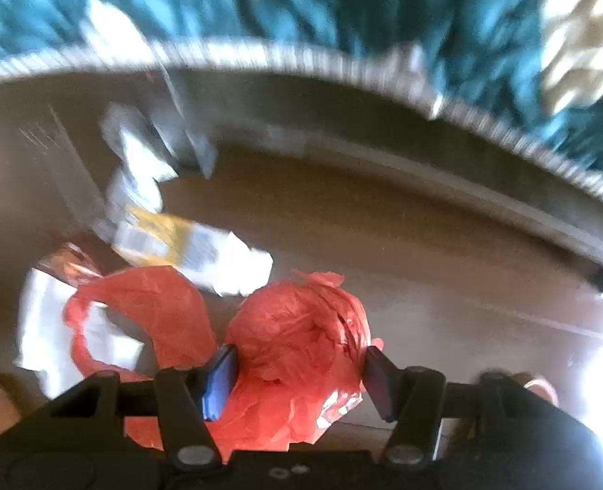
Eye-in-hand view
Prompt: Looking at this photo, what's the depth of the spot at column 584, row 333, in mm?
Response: ~346 mm.

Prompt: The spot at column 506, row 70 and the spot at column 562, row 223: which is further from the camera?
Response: The spot at column 562, row 223.

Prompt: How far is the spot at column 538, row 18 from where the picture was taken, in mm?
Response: ~90 mm.

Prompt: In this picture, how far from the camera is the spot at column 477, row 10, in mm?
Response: ~101 mm.

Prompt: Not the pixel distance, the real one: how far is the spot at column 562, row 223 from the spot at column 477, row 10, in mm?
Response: ~277 mm.

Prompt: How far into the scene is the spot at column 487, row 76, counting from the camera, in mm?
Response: ~133 mm.

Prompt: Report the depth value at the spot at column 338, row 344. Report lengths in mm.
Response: ~127 mm.

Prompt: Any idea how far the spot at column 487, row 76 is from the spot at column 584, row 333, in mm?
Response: ~406 mm.

